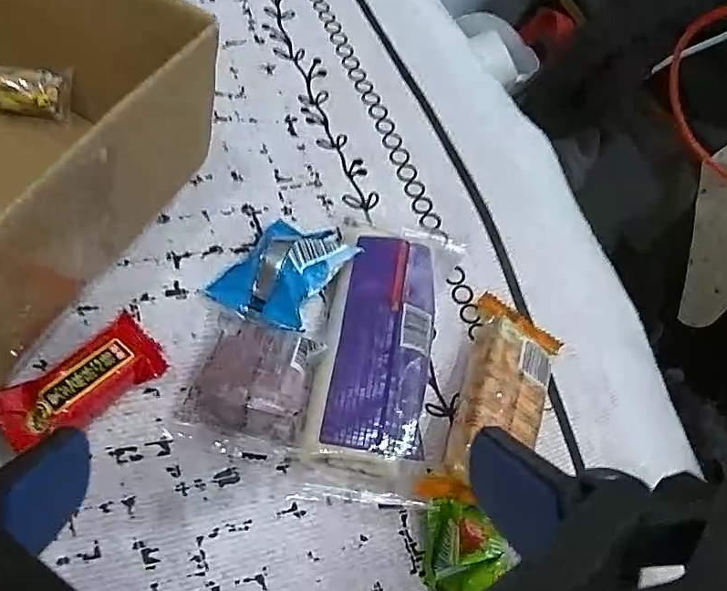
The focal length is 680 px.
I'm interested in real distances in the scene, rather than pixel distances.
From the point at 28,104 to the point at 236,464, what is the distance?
18.8cm

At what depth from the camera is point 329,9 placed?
0.411 metres

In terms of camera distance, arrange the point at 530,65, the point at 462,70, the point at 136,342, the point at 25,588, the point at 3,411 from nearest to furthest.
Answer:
the point at 25,588
the point at 3,411
the point at 136,342
the point at 462,70
the point at 530,65

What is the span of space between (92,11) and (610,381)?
308 mm

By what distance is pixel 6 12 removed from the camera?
26.8 cm

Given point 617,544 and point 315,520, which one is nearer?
point 617,544

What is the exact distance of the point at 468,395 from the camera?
290 mm

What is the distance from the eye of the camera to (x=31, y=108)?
0.281 meters

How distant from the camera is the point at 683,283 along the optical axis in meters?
0.785

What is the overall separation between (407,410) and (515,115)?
0.233 metres

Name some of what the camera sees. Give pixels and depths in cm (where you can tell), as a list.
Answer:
- blue wrapper (285, 272): 27.5 cm
- long purple-and-white package (374, 350): 27.7 cm
- open cardboard box (69, 221): 20.1 cm
- red cable (675, 84)
- green packet (462, 544): 25.8 cm
- orange cracker pack (503, 385): 28.8 cm

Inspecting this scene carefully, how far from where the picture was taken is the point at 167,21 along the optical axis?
0.235 meters

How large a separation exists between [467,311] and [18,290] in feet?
0.693

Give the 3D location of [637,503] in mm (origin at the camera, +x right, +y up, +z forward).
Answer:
(40, -30, 89)

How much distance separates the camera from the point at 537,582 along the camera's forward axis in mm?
72

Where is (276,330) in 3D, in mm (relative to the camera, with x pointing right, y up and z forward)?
(-34, -14, 270)

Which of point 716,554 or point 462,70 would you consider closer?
point 716,554

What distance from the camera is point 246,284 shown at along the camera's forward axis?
0.278m
